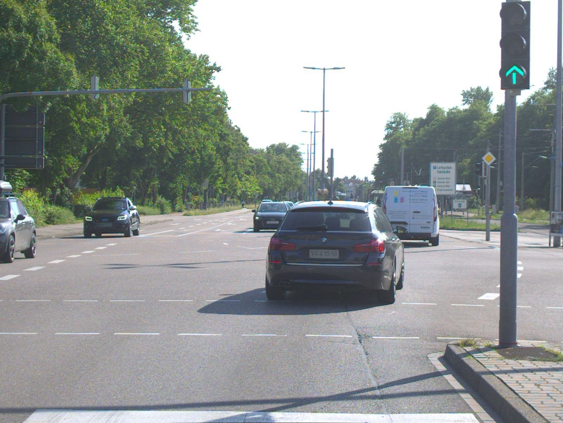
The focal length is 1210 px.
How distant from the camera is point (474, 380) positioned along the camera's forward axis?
10.1m

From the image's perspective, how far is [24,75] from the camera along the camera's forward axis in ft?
164

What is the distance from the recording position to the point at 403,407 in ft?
28.8

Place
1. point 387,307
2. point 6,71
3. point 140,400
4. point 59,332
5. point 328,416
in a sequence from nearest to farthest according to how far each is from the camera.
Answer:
point 328,416 < point 140,400 < point 59,332 < point 387,307 < point 6,71

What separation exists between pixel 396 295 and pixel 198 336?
4.68m

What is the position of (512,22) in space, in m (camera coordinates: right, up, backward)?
(2.08, 1.68, -10.86)

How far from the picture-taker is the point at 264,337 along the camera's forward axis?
42.4ft

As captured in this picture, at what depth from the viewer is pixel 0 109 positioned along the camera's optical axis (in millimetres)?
45517

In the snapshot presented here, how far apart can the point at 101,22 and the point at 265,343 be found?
4342 cm

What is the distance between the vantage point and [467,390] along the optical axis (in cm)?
955

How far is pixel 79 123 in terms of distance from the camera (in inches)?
2769

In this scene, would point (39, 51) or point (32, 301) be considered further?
point (39, 51)

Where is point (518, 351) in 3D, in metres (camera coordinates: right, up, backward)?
(2.17, -1.26, -11.04)

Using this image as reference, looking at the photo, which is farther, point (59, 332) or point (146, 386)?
point (59, 332)

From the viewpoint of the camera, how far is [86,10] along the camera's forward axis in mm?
53701

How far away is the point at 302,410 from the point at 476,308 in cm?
867

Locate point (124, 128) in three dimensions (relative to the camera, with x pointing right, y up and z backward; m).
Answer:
(-9.57, 5.04, -73.41)

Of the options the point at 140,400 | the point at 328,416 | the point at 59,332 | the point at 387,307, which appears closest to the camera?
the point at 328,416

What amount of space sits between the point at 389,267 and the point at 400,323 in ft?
5.77

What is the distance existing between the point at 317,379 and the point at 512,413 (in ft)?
6.83

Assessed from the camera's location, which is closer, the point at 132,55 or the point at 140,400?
the point at 140,400

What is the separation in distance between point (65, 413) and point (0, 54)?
127 ft

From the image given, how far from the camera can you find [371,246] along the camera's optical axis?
53.2 ft
